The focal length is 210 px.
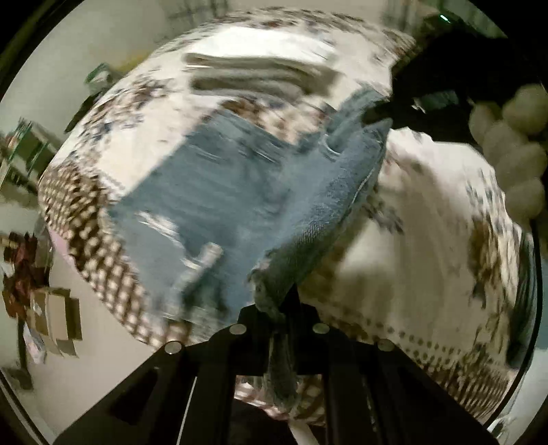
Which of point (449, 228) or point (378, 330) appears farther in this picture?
point (449, 228)

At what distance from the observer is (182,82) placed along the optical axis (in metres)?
0.49

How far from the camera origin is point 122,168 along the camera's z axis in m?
0.39

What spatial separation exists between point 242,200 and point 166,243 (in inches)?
5.67

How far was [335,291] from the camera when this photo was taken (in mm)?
299

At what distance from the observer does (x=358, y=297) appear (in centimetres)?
29.6

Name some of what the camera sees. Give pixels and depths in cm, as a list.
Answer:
- folded pale cloth (260,75): 36.9 cm
- floral bedspread (428,240): 33.1 cm

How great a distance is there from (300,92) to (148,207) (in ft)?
1.33

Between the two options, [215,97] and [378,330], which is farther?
[215,97]

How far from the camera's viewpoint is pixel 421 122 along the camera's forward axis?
154mm

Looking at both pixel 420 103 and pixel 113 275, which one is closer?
pixel 420 103

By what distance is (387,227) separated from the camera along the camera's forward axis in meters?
0.34

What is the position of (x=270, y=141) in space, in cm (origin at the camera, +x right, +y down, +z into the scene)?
(-1.2, -17.4, 37.6)

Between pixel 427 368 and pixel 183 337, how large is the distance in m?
0.43

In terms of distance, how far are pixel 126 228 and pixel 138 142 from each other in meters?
0.24

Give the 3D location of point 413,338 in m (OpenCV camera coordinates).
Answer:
(0.236, 0.181, 0.272)

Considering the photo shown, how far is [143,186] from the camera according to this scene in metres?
0.36

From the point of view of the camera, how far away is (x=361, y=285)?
11.91 inches
